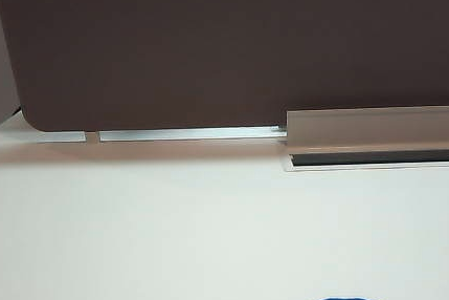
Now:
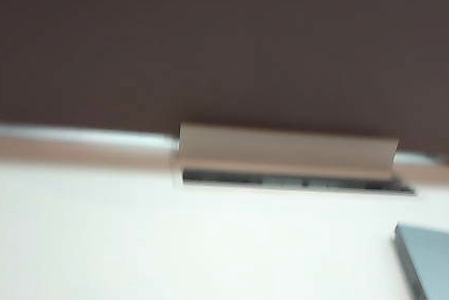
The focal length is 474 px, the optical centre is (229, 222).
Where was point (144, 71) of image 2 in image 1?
[249, 62]
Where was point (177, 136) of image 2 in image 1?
[284, 124]
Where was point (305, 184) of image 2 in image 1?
[426, 159]
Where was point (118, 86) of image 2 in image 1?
[225, 80]
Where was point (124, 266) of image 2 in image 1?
[242, 241]
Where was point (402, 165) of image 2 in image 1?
out of view
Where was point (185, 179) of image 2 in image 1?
[296, 164]
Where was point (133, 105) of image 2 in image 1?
[240, 97]
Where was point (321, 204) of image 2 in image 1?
[446, 175]
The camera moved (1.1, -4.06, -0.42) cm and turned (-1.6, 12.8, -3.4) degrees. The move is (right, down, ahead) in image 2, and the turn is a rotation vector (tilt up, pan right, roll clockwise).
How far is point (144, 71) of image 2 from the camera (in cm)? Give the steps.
Match in image 1: (249, 62)
Lens distortion: small
Without the rotation = (249, 62) rotated by (1.6, -12.8, 3.4) degrees = (152, 43)
Shift in y = 43 - 71 = -28 px
Pixels from centre = 43 - 222 = -179 px
Depth = (focal length * move down - pixels from centre * move ahead) / shift = (474 * (-4.06) - (-179) * (-0.42)) / (-28) = (-1924.44 - 75.18) / (-28) = -1999.62 / (-28) = 71.4 cm
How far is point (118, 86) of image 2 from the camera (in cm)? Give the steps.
Match in image 1: (225, 80)
Lens distortion: small
Without the rotation = (225, 80) rotated by (1.6, -12.8, 3.4) degrees = (126, 58)
Shift in y = 58 - 86 = -28 px
Pixels from centre = 58 - 222 = -164 px
Depth = (focal length * move down - pixels from centre * move ahead) / shift = (474 * (-4.06) - (-164) * (-0.42)) / (-28) = (-1924.44 - 68.88) / (-28) = -1993.32 / (-28) = 71.2 cm
